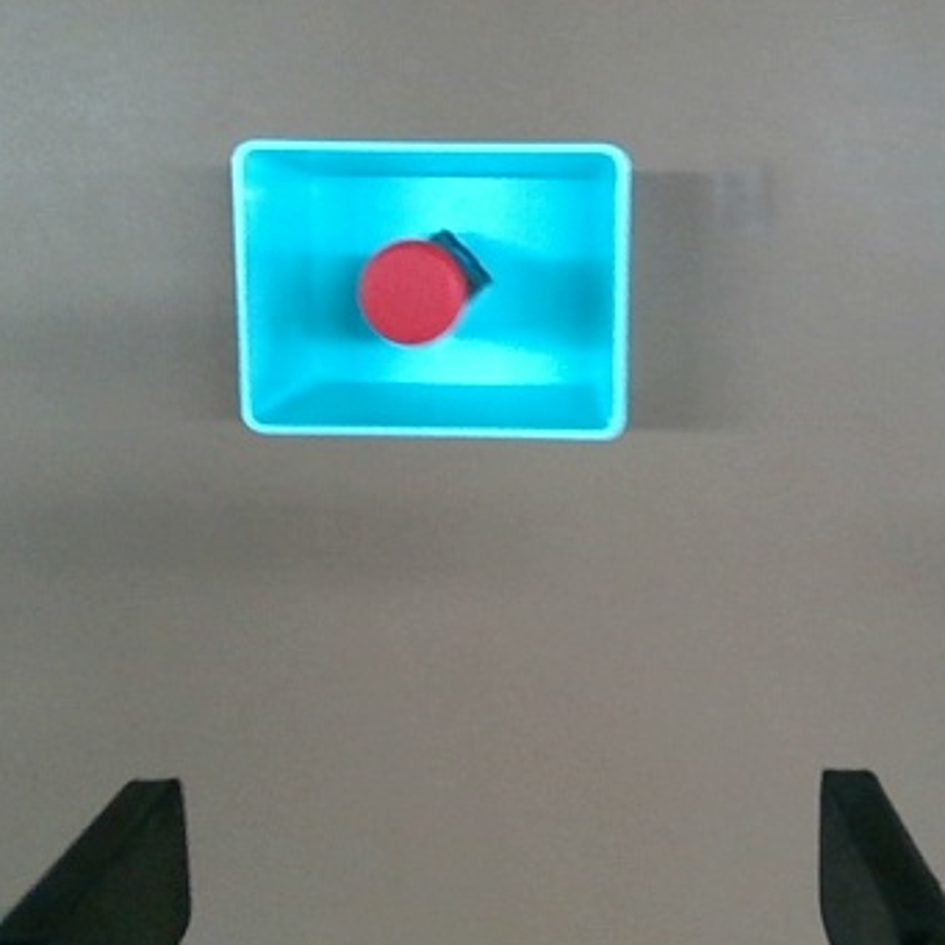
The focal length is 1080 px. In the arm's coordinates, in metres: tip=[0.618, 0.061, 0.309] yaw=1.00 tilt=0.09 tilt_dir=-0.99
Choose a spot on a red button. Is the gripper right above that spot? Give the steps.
Red button: pixel (411, 284)
Where the gripper would land: (578, 418)
Error right in the image ≈ -0.055 m
Error up in the image ≈ 0.064 m
Image right, in the arm's axes = (cos(yaw), sin(yaw)) = (cos(1.00), sin(1.00)) = (0.540, 0.841)
Image up, in the arm's axes = (-sin(yaw), cos(yaw)) = (-0.841, 0.540)
Move = error right * image right + error up * image up = -0.055 * (0.540, 0.841) + 0.064 * (-0.841, 0.540) = (-0.084, -0.012) m
Target = tip + move = (0.618, 0.061) + (-0.084, -0.012) = (0.534, 0.049) m
Distance to move = sqrt((-0.084)^2 + (-0.012)^2) = 0.085 m
Lined up (within 0.02 m)? 0.085 >= 0.02, so no
